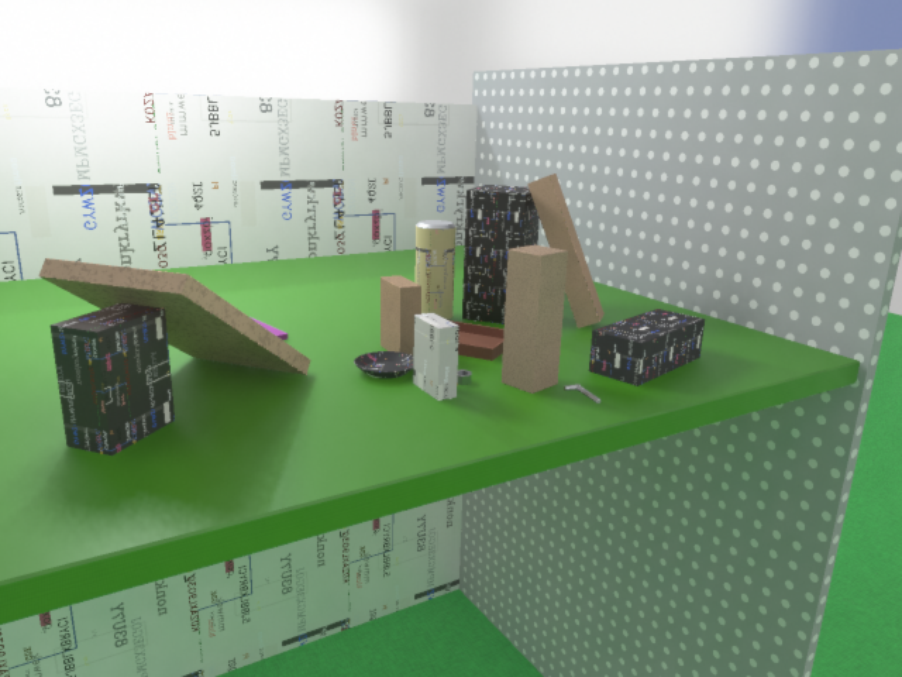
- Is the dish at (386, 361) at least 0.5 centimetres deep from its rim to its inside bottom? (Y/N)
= Y
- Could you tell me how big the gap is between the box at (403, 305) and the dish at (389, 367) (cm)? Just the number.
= 0.5
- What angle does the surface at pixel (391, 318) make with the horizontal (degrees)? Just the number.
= 90
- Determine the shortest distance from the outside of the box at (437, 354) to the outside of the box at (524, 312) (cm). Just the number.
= 6.4
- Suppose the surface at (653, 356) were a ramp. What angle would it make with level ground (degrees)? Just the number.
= 90
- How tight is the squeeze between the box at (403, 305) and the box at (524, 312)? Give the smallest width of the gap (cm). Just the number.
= 11.8
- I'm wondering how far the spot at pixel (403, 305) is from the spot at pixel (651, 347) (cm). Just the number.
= 27.7
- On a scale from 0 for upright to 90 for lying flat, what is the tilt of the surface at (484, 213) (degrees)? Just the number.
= 0
